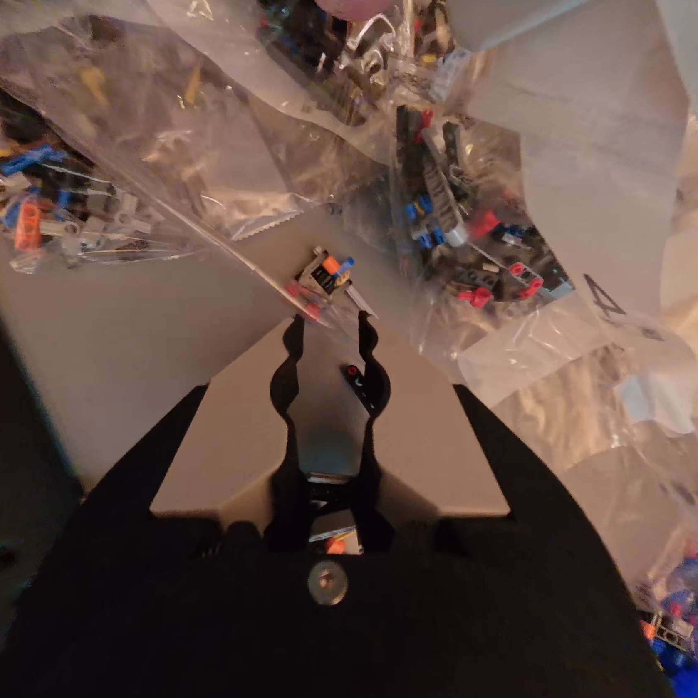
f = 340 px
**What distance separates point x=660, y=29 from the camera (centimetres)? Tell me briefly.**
Along the camera's viewing axis, point x=660, y=29 is 7.5cm out.

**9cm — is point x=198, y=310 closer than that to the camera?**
no

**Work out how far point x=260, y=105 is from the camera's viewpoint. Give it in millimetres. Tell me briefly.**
Point x=260, y=105 sits 180mm from the camera.

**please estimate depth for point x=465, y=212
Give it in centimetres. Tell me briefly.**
The distance from the camera to point x=465, y=212 is 15.8cm.

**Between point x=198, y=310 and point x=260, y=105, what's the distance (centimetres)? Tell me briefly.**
distance from point x=198, y=310 to point x=260, y=105 is roughly 11.6cm

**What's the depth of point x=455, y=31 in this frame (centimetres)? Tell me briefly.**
From the lens, point x=455, y=31 is about 9.7cm away.

